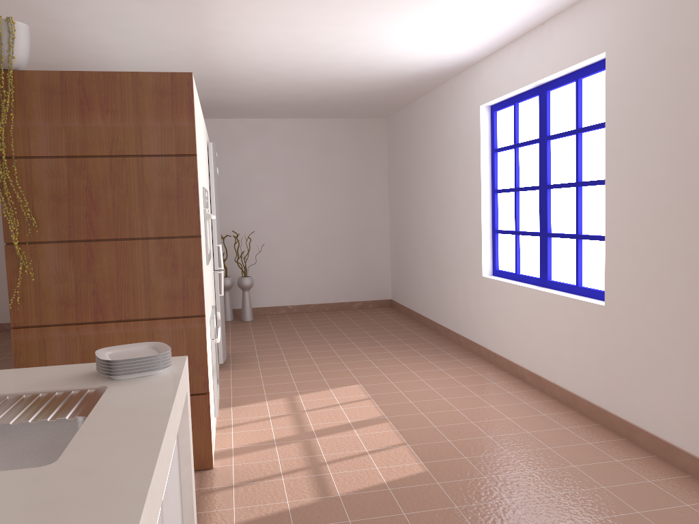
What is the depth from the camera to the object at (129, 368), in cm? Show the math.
Edge pixels: (96, 368), (170, 365)
Physical size parallel to the image plane ≈ 24.4 cm
Size in the image = √((170 - 96)² + (368 - 365)²) = 74 px
Focal length ≈ 610 px
Depth = focal length × physical size / size in the image = 610 × 24.4 / 74 = 201.1 cm
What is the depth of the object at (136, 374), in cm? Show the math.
Edge pixels: (99, 373), (165, 369)
Physical size parallel to the image plane ≈ 21.5 cm
Size in the image = √((165 - 99)² + (373 - 369)²) = 66 px
Depth = focal length × physical size / size in the image = 610 × 21.5 / 66 = 198.7 cm
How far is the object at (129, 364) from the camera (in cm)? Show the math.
Edge pixels: (96, 367), (171, 363)
Physical size parallel to the image plane ≈ 24.6 cm
Size in the image = √((171 - 96)² + (367 - 363)²) = 75 px
Depth = focal length × physical size / size in the image = 610 × 24.6 / 75 = 200.1 cm
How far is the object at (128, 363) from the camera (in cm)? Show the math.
Edge pixels: (96, 366), (171, 360)
Physical size parallel to the image plane ≈ 24.6 cm
Size in the image = √((171 - 96)² + (366 - 360)²) = 75 px
Depth = focal length × physical size / size in the image = 610 × 24.6 / 75 = 200.1 cm
